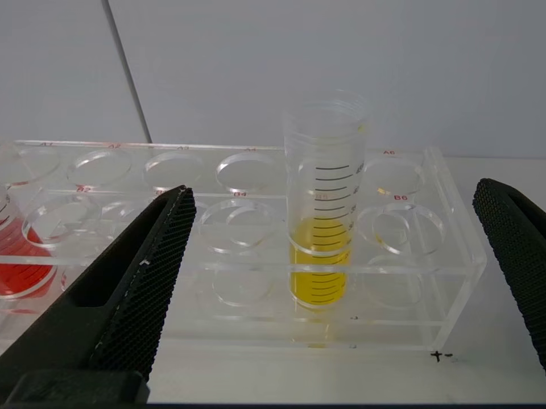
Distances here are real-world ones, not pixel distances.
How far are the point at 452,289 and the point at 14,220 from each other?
0.224 meters

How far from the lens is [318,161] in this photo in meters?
0.121

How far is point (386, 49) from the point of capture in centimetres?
25.5

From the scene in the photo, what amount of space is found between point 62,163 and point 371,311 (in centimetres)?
18.0

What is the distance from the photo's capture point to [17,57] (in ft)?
0.939

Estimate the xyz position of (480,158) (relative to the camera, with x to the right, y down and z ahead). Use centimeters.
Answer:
(18.0, -4.0, 30.6)

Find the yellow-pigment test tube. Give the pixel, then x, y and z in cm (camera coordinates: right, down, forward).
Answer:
(323,227), at (1.9, 0.9, 13.8)

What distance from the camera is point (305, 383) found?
0.576 feet

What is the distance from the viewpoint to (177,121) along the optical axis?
1.019 feet

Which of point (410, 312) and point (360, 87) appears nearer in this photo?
point (410, 312)

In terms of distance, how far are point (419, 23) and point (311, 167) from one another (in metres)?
0.183

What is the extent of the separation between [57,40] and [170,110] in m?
0.086

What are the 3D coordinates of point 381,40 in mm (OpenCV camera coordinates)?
(76, -114, 252)

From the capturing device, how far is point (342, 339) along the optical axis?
7.47 inches

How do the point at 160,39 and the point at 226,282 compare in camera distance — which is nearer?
the point at 226,282

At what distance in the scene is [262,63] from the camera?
271 millimetres

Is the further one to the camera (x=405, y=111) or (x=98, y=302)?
(x=405, y=111)

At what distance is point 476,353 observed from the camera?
7.09 inches
